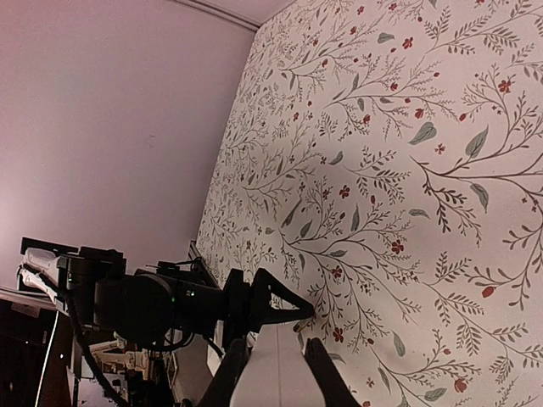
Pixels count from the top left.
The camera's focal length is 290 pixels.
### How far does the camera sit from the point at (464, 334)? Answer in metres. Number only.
0.180

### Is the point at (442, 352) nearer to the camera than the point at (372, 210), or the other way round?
point at (442, 352)

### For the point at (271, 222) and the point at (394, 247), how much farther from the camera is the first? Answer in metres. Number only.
0.216

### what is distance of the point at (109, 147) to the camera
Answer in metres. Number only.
0.730

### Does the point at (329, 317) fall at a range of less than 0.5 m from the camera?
yes

